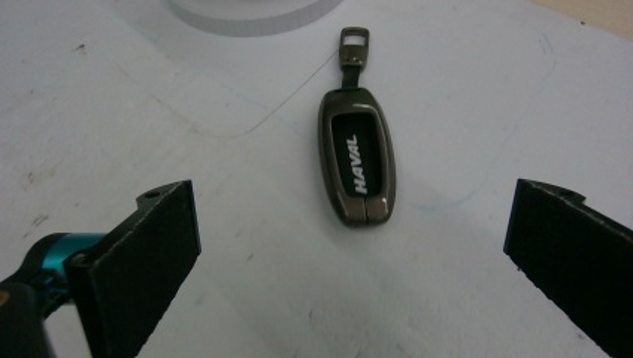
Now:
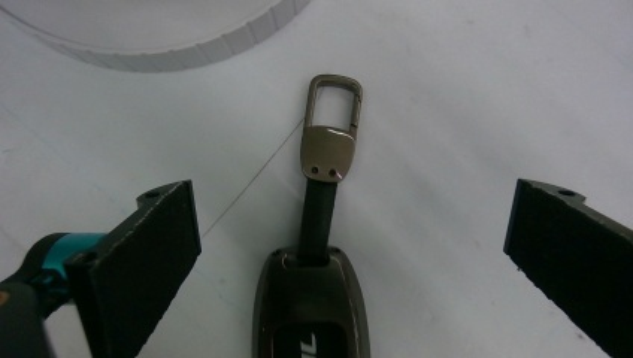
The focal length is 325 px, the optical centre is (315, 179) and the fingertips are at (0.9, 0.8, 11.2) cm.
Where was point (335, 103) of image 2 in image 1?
[355, 40]
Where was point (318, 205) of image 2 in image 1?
[351, 75]
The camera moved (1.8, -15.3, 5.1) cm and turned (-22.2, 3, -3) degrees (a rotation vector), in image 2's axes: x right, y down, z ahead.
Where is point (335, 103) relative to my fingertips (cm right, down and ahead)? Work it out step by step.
Same point in image 1: (355, 40)
Lens distortion: small
Without the rotation = (355, 40) rotated by (22.2, -3, 3) degrees = (360, -145)
Shift in y = -145 − 103 = -248 px
Pixels from centre = -145 − 179 = -324 px
Depth = (focal length × move down − pixels from centre × move ahead) ÷ shift = (325 × (-15.3) − (-324) × 5.1) ÷ (-248) = (-4972.5 − (-1652.4)) ÷ (-248) = -3320.1 ÷ (-248) = 13.4 cm
Right of the camera = (x − centre x) × depth ÷ focal length = (335 − 315) × 13.4 ÷ 325 = 0.8 cm
Down from the camera = (y − centre y) × depth ÷ focal length = (103 − 179) × 13.4 ÷ 325 = -3.1 cm
From the fingertips = (right, down, depth) − fingertips = (0.8, -3.1, 13.4) − (0.9, 0.8, 11.2) = (-0.1, -3.9, 2.2) cm
Would the fingertips close on that exact spot? no
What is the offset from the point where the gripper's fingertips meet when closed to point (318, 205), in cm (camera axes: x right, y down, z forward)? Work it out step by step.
Same point in image 1: (351, 75)
Lens distortion: small
Without the rotation = (351, 75) rotated by (22.2, -3, 3) degrees = (351, -90)
Shift in y = -90 − 205 = -295 px
Pixels from centre = -90 − 179 = -269 px
Depth = (focal length × move down − pixels from centre × move ahead) ÷ shift = (325 × (-15.3) − (-269) × 5.1) ÷ (-295) = (-4972.5 − (-1371.9)) ÷ (-295) = -3600.6 ÷ (-295) = 12.2 cm
Right of the camera = (x − centre x) × depth ÷ focal length = (318 − 315) × 12.2 ÷ 325 = 0.1 cm
Down from the camera = (y − centre y) × depth ÷ focal length = (205 − 179) × 12.2 ÷ 325 = 1.0 cm
From the fingertips = (right, down, depth) − fingertips = (0.1, 1.0, 12.2) − (0.9, 0.8, 11.2) = (-0.8, 0.2, 1.0) cm
Would the fingertips close on that exact spot? maybe
